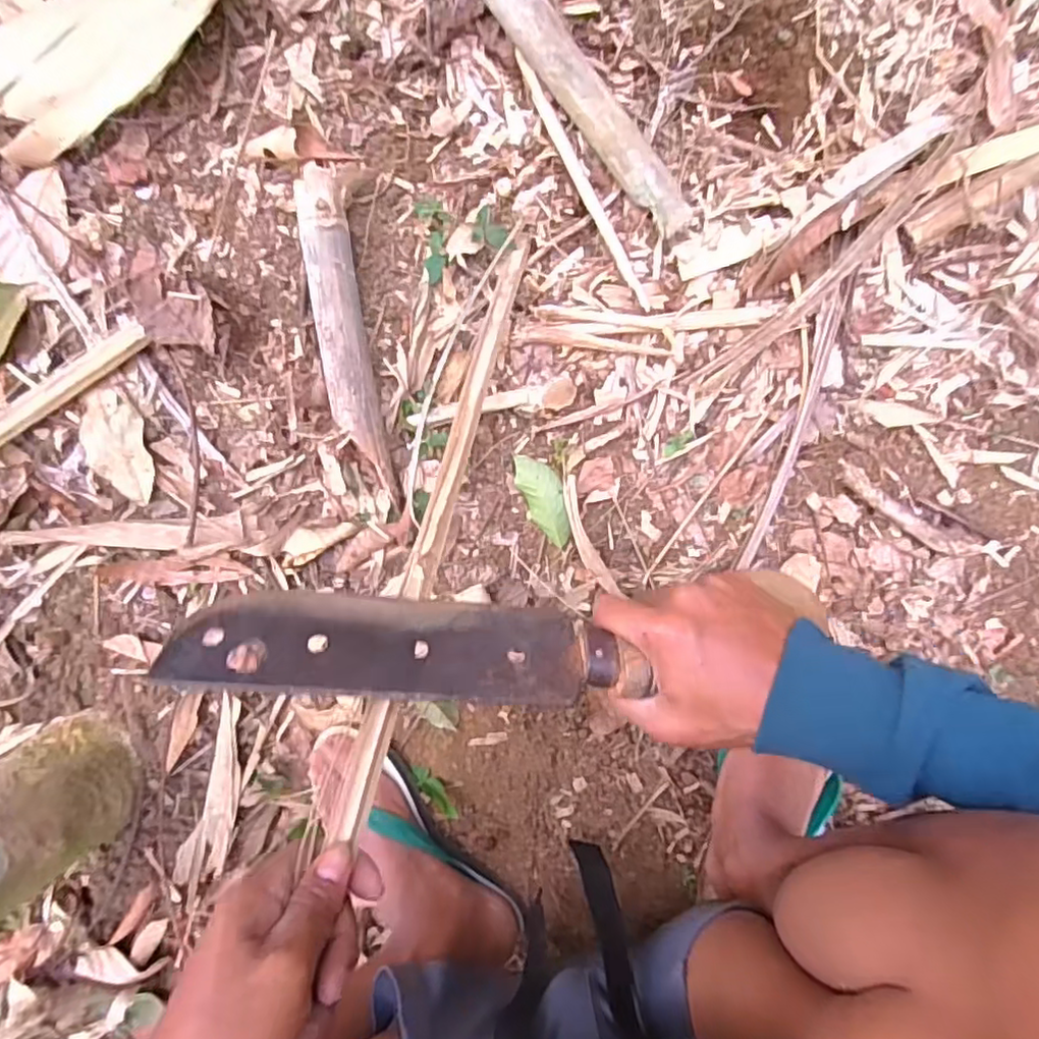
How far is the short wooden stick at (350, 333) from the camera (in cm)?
54.6
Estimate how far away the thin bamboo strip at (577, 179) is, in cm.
51.5
